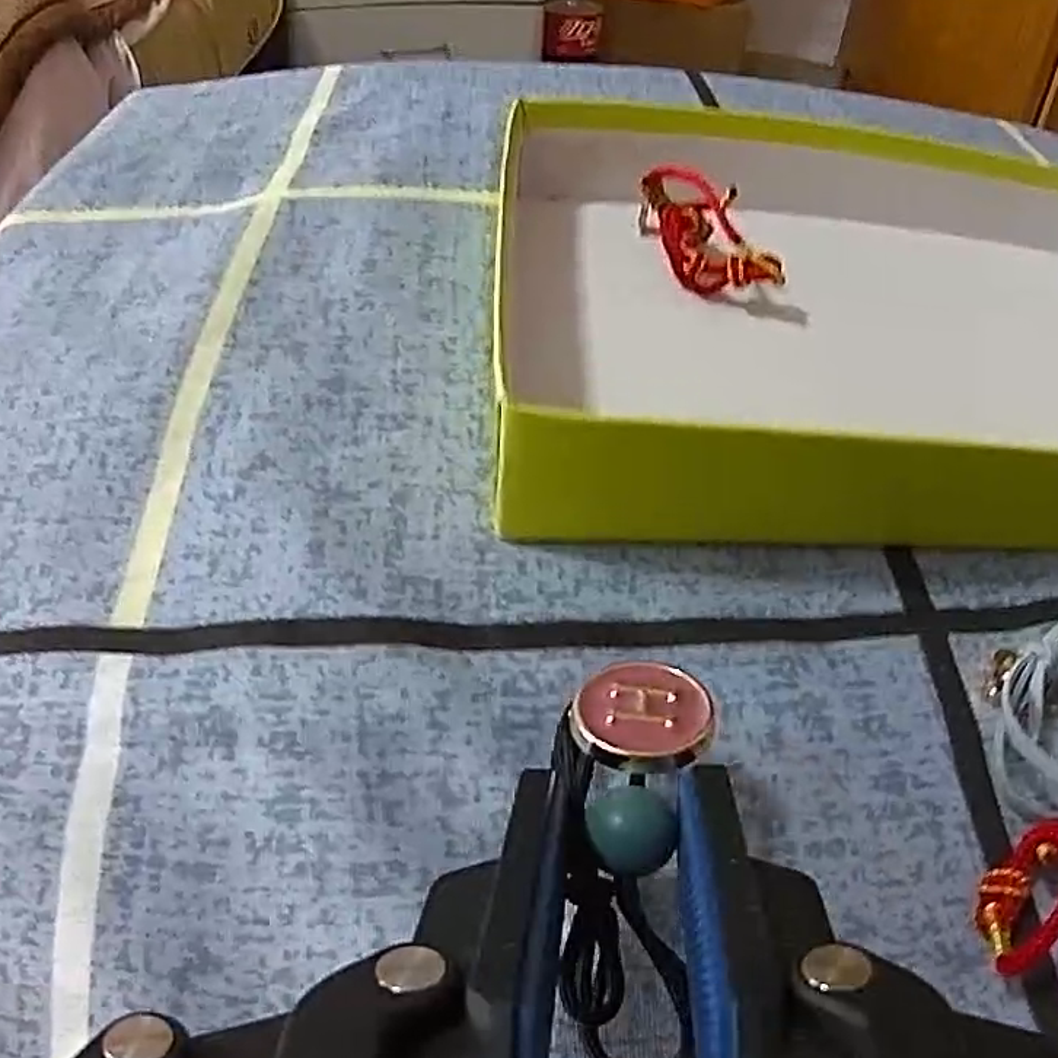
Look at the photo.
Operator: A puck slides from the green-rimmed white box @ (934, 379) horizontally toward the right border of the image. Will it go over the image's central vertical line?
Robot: no
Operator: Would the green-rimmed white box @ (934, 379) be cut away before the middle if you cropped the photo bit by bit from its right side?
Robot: yes
